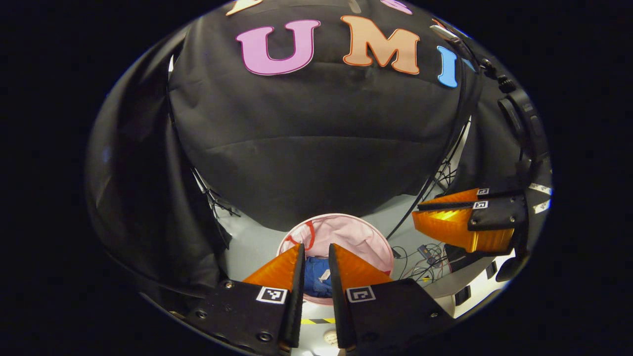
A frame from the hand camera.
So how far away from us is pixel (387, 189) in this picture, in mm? 798 mm.
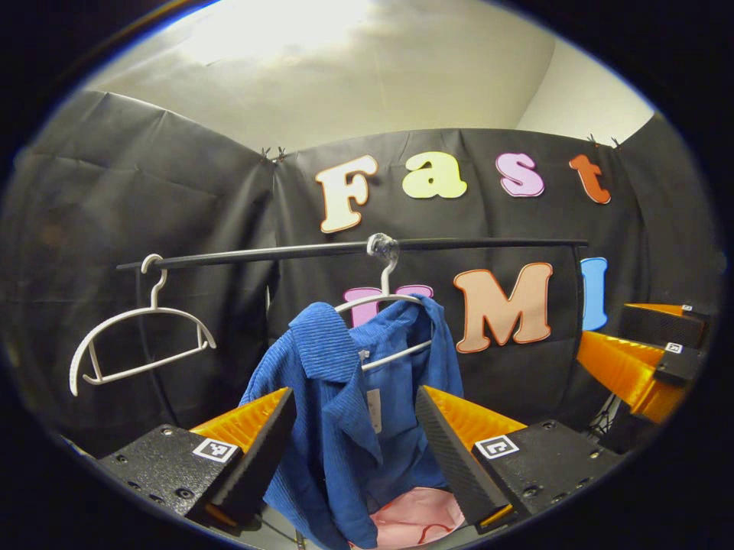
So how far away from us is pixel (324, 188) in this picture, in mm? 923 mm.
